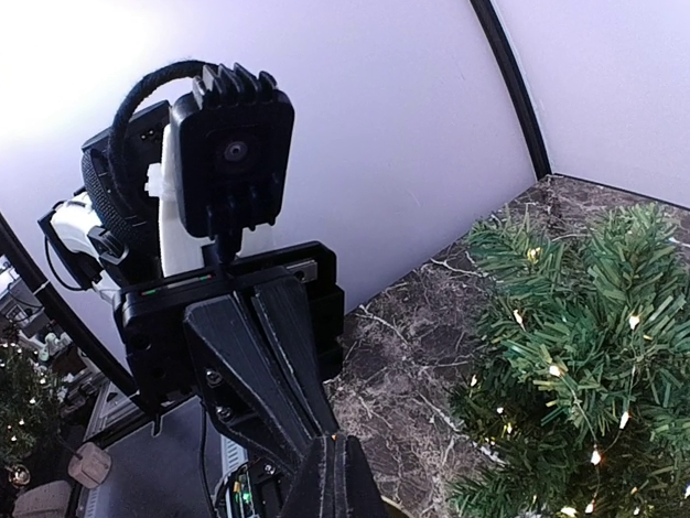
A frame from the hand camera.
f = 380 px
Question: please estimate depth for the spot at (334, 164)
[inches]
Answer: 25.5in

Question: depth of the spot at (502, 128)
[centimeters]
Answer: 73.9cm

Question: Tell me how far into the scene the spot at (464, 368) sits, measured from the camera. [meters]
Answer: 0.464m

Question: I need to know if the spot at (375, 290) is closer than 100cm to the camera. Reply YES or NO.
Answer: YES

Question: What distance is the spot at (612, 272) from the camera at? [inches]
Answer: 5.8in

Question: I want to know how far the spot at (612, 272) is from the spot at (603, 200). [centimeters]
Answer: 56.7cm

